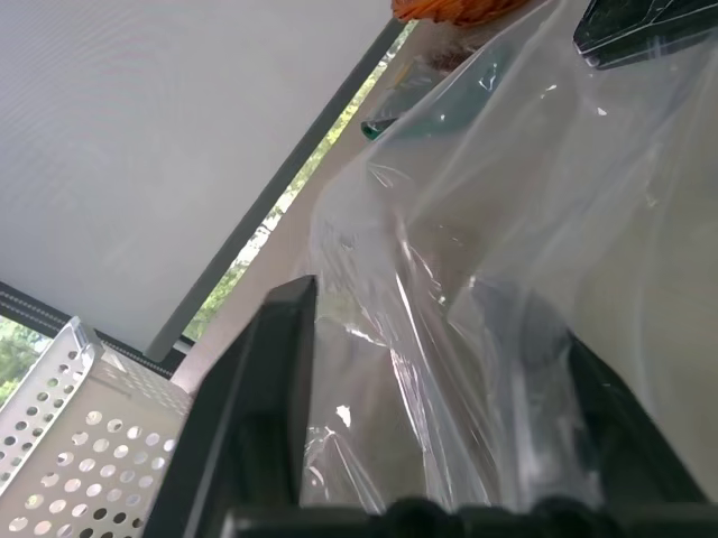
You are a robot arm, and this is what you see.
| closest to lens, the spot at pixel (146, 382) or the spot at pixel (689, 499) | the spot at pixel (689, 499) |
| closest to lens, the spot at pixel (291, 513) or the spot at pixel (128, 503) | the spot at pixel (291, 513) |
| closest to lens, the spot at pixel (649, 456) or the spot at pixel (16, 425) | the spot at pixel (649, 456) |
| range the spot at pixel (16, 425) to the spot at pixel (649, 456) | 0.43 m |
